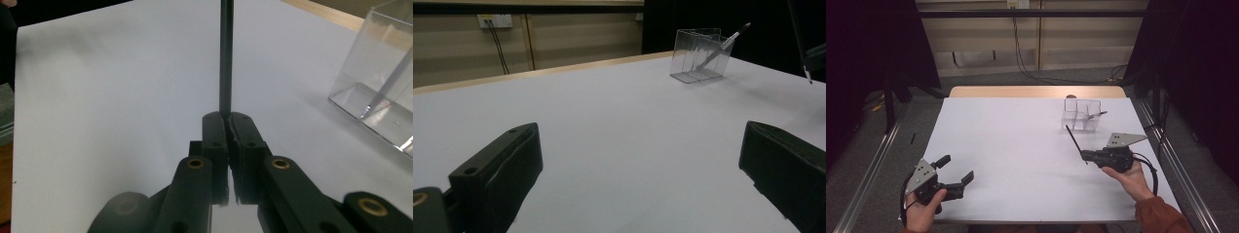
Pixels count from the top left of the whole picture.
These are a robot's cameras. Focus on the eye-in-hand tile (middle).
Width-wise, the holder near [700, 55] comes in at 12.8cm.
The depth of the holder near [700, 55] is 42.9cm.
